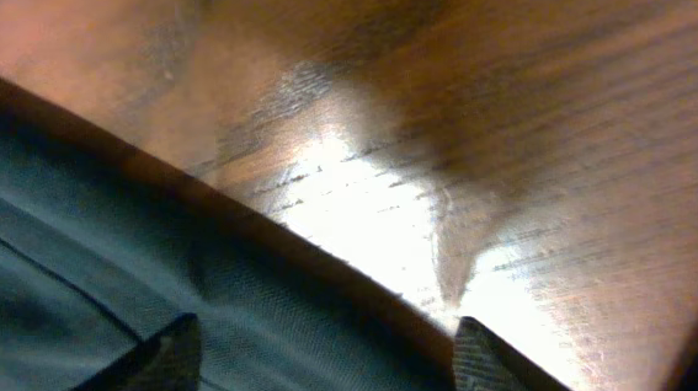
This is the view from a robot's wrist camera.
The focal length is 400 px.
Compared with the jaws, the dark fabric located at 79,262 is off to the left.
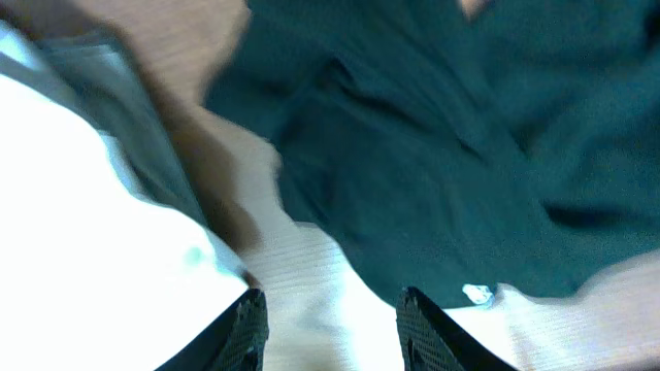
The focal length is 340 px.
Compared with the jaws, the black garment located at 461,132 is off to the right.
